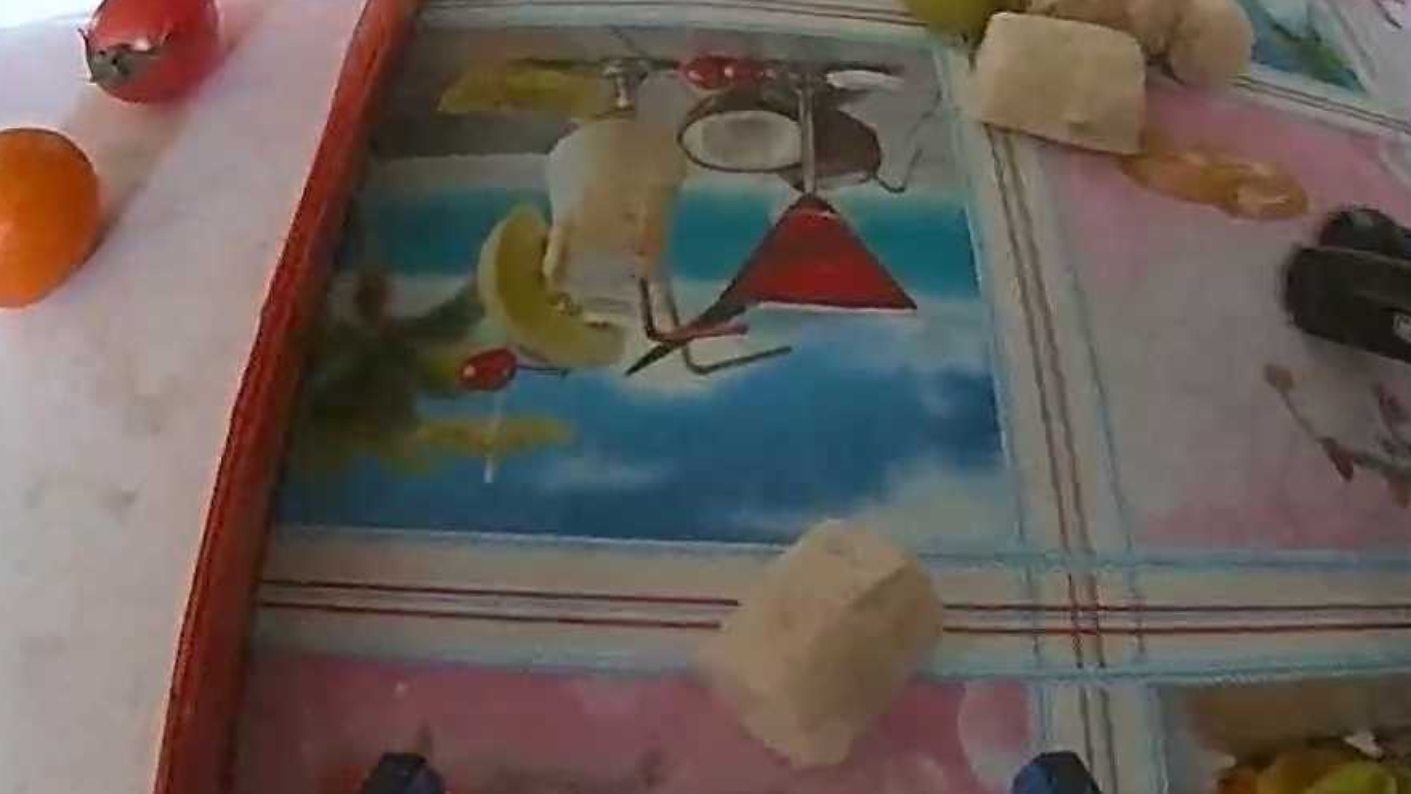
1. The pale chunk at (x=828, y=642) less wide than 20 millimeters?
No
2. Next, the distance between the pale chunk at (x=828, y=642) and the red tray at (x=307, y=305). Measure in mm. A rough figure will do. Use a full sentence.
Between the pale chunk at (x=828, y=642) and the red tray at (x=307, y=305), the distance is 95 millimeters.
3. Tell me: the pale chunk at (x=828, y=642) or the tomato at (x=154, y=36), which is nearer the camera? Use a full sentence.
Between the pale chunk at (x=828, y=642) and the tomato at (x=154, y=36), the one closer to the camera is the pale chunk.
